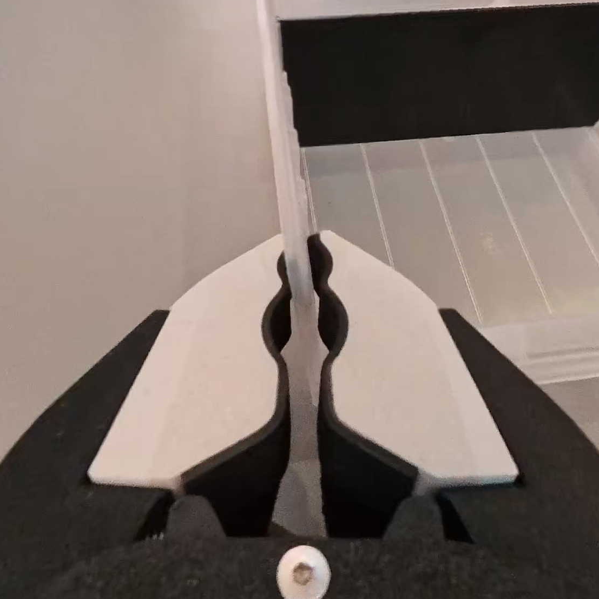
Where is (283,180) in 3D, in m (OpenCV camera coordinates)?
(-0.004, -0.034, 0.122)

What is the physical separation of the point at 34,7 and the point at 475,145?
0.33m

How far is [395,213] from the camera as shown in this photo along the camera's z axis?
22.7 centimetres

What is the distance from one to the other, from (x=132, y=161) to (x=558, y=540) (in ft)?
0.82

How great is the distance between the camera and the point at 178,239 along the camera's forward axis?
22.1 centimetres

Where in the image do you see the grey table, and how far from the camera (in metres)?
(44,146), 0.250 metres

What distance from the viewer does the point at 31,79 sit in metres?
0.28

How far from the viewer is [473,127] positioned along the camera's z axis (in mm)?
243

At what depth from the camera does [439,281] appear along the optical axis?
211 mm

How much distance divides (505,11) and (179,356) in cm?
20.4

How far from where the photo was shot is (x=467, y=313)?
0.670ft

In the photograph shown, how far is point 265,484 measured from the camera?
0.08 m

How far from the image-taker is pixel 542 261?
0.703 feet

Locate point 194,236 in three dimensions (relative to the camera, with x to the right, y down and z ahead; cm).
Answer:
(-5.3, -3.4, 22.2)

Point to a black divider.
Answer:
(466, 68)
